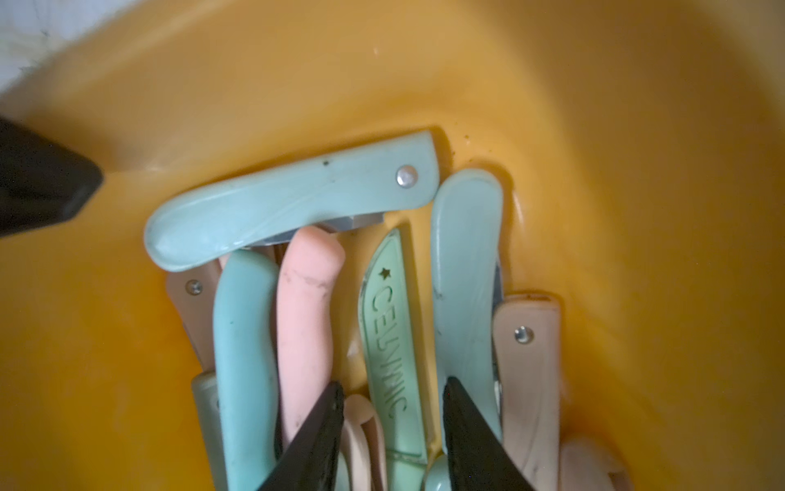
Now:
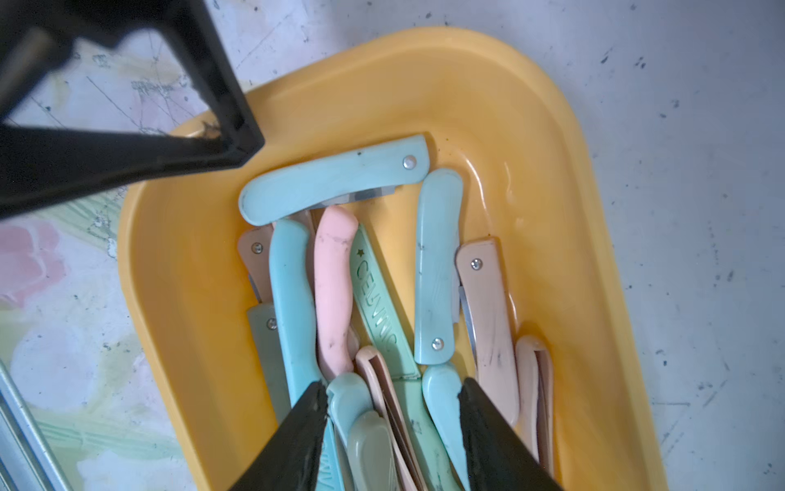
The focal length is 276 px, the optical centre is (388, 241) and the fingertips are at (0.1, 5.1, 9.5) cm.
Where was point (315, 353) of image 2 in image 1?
[274, 438]
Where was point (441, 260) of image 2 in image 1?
[472, 315]
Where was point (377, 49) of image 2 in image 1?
out of view
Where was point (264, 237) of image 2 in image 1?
[203, 273]
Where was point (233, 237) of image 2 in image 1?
[158, 274]
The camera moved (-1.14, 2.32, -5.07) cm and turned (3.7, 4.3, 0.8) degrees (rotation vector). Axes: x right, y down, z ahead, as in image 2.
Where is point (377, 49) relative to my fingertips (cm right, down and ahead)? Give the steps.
In image 1: out of view, so can't triangulate
Depth ≈ 8.3 cm
Right of the camera ≈ -0.3 cm
Down from the camera ≈ -5.4 cm
Offset = (right, down, depth) − fingertips = (-0.3, -5.4, 8.3) − (0.1, 5.1, 9.5) = (-0.4, -10.5, -1.2) cm
Would closing now pinch that exact spot? no
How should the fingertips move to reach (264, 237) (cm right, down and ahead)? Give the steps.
In image 1: (203, 273)
Lens distortion: small
With the camera's turn undone = (203, 273) rotated by (-3.7, -4.3, -0.8) degrees = (170, 296)
Disparity in x = 170 − 264 = -94 px
Pixels from centre = 170 − 388 = -218 px
Depth = (focal length × move right − pixels from centre × move ahead) / disparity = (276 × (-1.14) − (-218) × (-5.07)) / (-94) = (-314.64 − 1105.26) / (-94) = -1419.9 / (-94) = 15.1 cm
Right of the camera = (x − centre x) × depth / focal length = (264 − 388) × 15.1 / 276 = -6.8 cm
Down from the camera = (y − centre y) × depth / focal length = (237 − 241) × 15.1 / 276 = -0.2 cm
Offset = (right, down, depth) − fingertips = (-6.8, -0.2, 15.1) − (0.1, 5.1, 9.5) = (-6.9, -5.3, 5.6) cm
Would closing now pinch that exact spot? no
